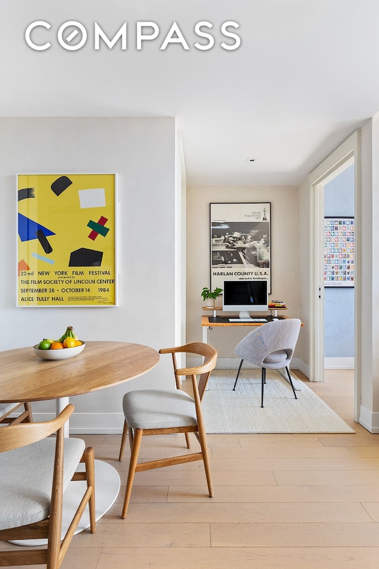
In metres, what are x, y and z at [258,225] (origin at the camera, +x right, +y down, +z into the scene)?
(0.90, -0.77, 4.75)

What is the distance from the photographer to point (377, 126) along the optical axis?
2.78 m

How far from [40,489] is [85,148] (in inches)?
92.2

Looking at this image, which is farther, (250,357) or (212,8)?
(250,357)

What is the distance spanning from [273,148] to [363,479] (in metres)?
2.79

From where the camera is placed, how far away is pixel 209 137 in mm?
3177

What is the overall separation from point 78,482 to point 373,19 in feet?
9.32

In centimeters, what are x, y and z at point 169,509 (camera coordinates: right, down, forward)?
(-10, 116, 187)

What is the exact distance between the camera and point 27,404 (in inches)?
93.2

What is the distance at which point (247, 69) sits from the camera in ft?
7.03

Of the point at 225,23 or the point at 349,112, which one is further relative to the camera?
the point at 349,112

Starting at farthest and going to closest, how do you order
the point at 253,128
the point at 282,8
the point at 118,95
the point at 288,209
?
the point at 288,209
the point at 253,128
the point at 118,95
the point at 282,8

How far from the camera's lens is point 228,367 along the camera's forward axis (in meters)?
4.73

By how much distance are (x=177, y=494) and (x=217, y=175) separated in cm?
340

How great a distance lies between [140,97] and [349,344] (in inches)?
154

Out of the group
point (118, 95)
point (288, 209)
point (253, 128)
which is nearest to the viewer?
point (118, 95)

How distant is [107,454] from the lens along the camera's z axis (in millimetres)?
2440

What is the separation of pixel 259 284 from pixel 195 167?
5.16ft

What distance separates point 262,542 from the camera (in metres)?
1.63

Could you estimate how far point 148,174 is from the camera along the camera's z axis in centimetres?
280

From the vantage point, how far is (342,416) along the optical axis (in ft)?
10.2

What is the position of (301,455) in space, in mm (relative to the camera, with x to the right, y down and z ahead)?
(754, 1148, 2436)

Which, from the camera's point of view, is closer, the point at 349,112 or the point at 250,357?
the point at 349,112
